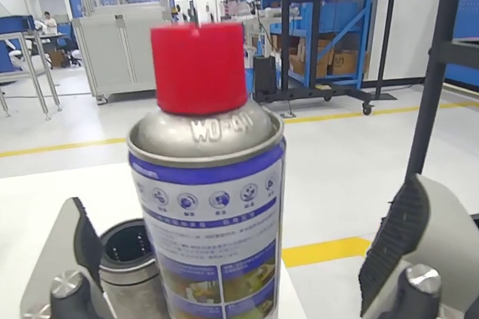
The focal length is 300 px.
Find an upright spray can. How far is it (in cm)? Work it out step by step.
Location: (210, 236)
Opposite edges: (140, 203), (283, 198)
Apparent size = √((283 − 140)² + (203 − 198)²) = 143 px
Actual size ≈ 5.8 cm
Distance from the camera = focal length × actual size ÷ apparent size = 300 × 5.8 ÷ 143 = 12.2 cm
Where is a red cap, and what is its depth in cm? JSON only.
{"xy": [200, 68], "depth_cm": 9.9}
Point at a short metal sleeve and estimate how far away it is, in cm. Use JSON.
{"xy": [130, 286], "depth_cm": 18.1}
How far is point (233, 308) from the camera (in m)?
0.14
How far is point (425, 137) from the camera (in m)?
0.46
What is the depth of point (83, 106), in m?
3.15
